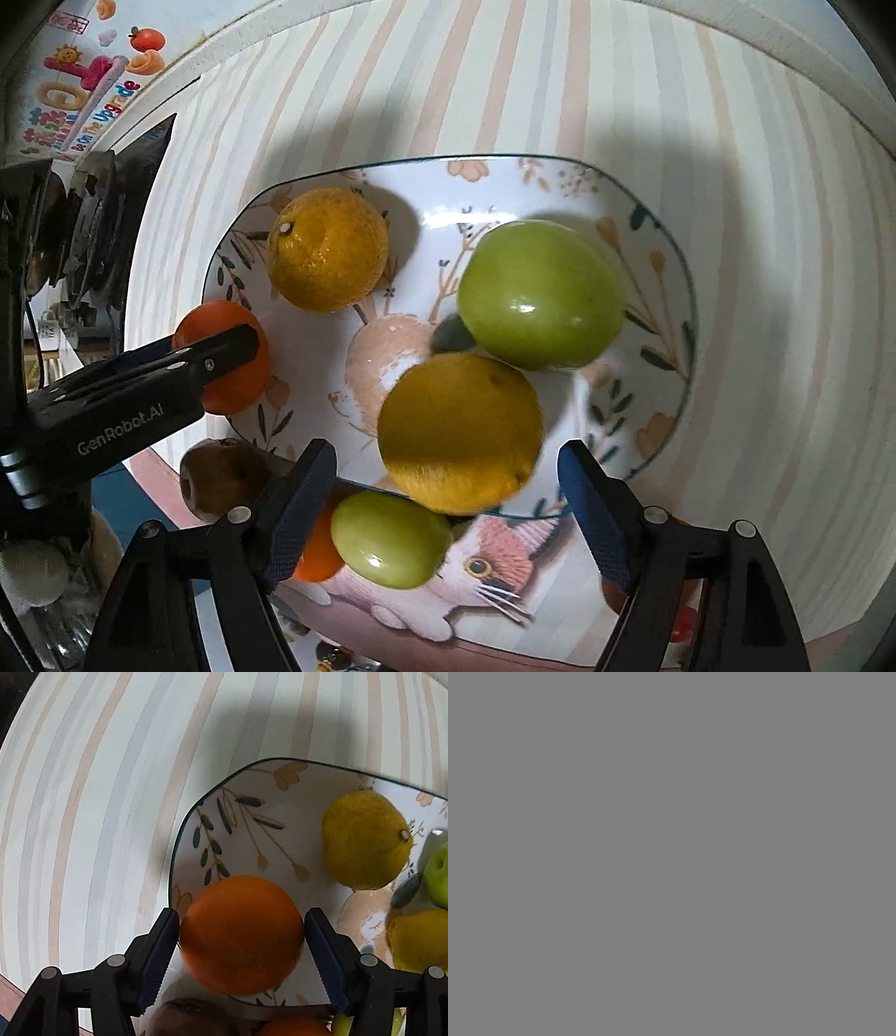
the orange at (241,935) depth value	10.0 cm
range to the spot at (228,718)	16.5 cm
distance from the orange at (241,935) to the spot at (433,785)	22.1 cm
the spot at (174,755)–the spot at (171,698) distance	5.4 cm
straight-line distance the spot at (228,718) to the spot at (53,847)	17.2 cm
the spot at (290,865) distance from the spot at (122,878)	11.6 cm
